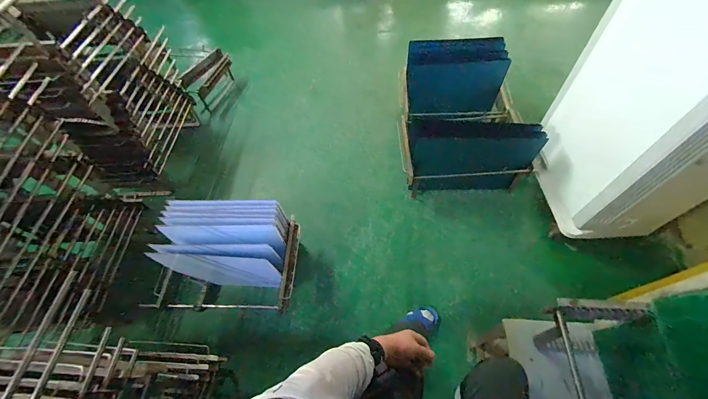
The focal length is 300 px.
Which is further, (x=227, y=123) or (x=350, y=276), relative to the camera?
(x=227, y=123)

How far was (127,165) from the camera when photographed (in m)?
1.52

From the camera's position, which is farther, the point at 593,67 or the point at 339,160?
the point at 339,160

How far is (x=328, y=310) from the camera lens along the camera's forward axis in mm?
1422

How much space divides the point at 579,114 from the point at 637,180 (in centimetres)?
42.7

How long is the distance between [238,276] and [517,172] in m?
1.57

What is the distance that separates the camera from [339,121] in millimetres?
2358

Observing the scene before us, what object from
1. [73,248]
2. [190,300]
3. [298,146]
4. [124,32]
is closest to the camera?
[73,248]

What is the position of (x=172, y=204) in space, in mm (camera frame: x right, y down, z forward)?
(-747, 21, 1230)

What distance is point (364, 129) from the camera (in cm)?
222.5

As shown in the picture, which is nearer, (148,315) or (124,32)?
(148,315)

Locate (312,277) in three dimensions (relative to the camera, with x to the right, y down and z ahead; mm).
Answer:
(-206, 392, 1496)

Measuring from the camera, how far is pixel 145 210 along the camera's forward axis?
1626 mm

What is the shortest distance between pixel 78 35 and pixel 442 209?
1.95 meters

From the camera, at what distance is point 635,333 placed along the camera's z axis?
27.05 inches

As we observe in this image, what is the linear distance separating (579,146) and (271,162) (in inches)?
69.02

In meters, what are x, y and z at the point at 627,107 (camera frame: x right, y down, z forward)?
(1.038, -0.348, 1.135)

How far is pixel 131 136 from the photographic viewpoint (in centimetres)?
155.0

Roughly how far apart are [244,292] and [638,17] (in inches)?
76.04

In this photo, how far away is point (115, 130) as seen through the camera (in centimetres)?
145.8

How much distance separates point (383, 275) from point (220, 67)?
205.0 centimetres

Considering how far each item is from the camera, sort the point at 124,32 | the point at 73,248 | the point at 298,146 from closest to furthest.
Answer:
the point at 73,248 < the point at 124,32 < the point at 298,146

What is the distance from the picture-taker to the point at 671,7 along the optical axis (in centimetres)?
93.1
